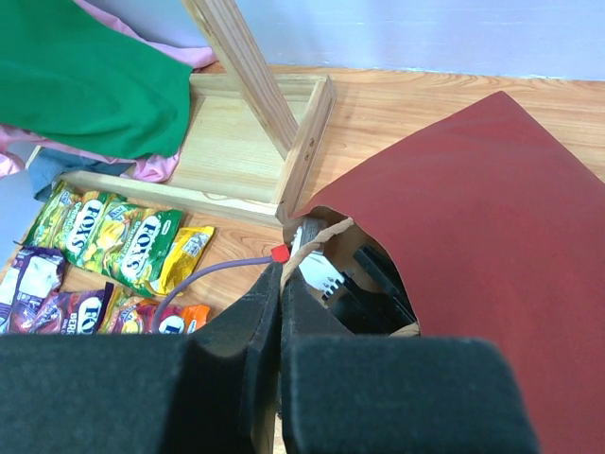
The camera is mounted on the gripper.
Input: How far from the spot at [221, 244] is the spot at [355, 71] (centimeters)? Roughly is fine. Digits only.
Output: 35
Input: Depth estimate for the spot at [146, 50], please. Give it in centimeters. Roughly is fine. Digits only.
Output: 67
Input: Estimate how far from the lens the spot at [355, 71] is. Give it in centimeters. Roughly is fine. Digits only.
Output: 60
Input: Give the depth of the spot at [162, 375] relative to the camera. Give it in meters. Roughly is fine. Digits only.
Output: 0.03
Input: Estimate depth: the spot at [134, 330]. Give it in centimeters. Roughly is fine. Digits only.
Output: 51
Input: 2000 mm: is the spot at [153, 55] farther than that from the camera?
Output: nope
